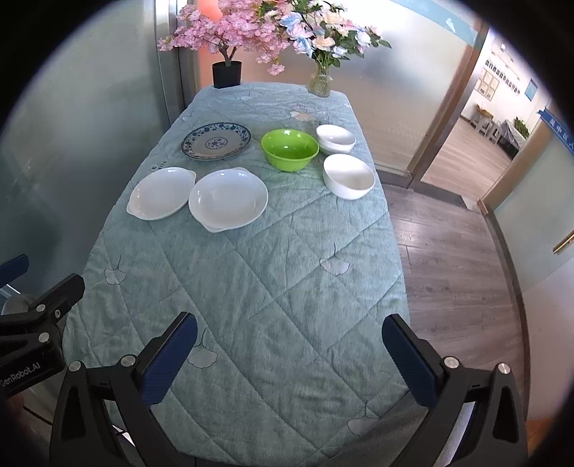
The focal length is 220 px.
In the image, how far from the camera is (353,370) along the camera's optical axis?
266mm

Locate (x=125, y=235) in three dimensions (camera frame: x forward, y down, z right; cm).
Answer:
(33.8, -1.9, -30.6)

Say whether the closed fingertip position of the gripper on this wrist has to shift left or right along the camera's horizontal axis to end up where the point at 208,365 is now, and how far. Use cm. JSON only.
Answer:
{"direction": "left", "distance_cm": 10.5}

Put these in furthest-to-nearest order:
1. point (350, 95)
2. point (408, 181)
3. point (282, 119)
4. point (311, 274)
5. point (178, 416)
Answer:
point (408, 181)
point (350, 95)
point (282, 119)
point (311, 274)
point (178, 416)

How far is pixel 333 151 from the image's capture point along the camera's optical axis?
0.472 m

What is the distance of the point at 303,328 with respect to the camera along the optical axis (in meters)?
0.295

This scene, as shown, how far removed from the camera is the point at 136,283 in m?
0.297

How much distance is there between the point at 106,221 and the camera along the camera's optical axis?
1.132 feet

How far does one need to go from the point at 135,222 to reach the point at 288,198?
308 mm

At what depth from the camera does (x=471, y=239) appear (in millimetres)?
1116

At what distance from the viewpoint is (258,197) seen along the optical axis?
1.330ft

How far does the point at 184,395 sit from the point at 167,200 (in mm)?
349

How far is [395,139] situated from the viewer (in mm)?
1069

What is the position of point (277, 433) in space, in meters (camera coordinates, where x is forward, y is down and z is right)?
(0.213, 0.248, -0.012)

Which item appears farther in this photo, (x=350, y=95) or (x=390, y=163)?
(x=390, y=163)

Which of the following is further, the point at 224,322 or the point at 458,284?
the point at 458,284

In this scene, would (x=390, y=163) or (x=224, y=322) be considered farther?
(x=390, y=163)

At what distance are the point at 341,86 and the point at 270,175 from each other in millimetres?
772

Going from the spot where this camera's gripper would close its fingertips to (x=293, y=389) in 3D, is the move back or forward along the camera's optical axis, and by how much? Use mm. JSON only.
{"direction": "forward", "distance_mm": 120}

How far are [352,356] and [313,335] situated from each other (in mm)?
66

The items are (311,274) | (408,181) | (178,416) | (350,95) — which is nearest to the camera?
(178,416)

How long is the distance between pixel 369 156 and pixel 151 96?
3.365 ft

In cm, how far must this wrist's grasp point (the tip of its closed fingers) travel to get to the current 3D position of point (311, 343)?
18.8

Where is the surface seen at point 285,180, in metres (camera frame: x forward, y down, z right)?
(0.442, -0.134, -0.002)

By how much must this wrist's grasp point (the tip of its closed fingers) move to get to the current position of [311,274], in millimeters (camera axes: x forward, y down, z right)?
(211, 8, 39)

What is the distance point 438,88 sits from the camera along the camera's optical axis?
70.8 centimetres

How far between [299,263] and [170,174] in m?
0.342
